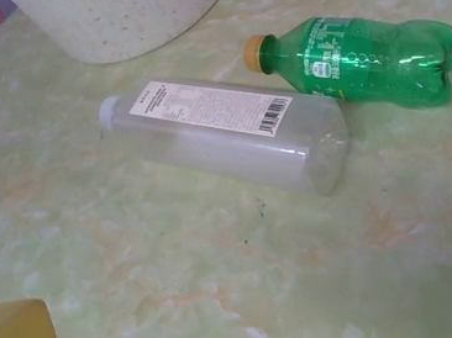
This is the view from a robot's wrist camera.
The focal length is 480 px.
Query: how far to the green bottle at (364, 63) from the fingertips
Result: The green bottle at (364, 63) is 25 cm away.
